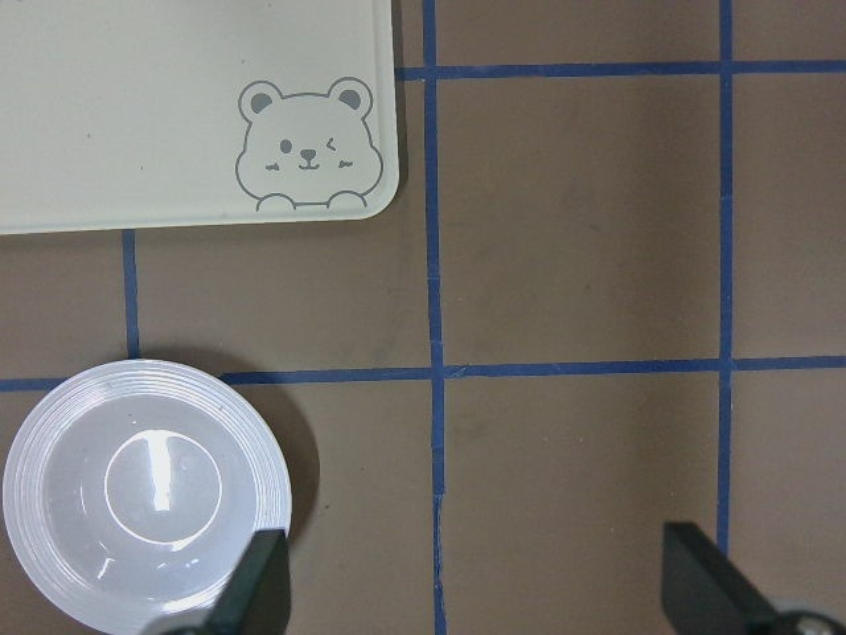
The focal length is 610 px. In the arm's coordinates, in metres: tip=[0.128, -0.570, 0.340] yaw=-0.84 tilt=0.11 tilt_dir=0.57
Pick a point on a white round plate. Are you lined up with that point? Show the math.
White round plate: at (146, 475)
Spot straight below the gripper: (435, 385)
Error right in the image ≈ -0.240 m
Error up in the image ≈ -0.067 m
Image right, in the arm's axes = (cos(yaw), sin(yaw)) = (cos(-0.84), sin(-0.84)) = (0.667, -0.745)
Image up, in the arm's axes = (-sin(yaw), cos(yaw)) = (0.745, 0.667)
Move = error right · image right + error up · image up = -0.240 · (0.667, -0.745) + (-0.067) · (0.745, 0.667) = (-0.210, 0.134) m
New position = tip + move = (0.128, -0.570) + (-0.210, 0.134) = (-0.082, -0.436) m
Distance to move = √((-0.210)² + 0.134²) = 0.249 m
Lined up (within 0.02 m)? 0.249 ≥ 0.02, so no
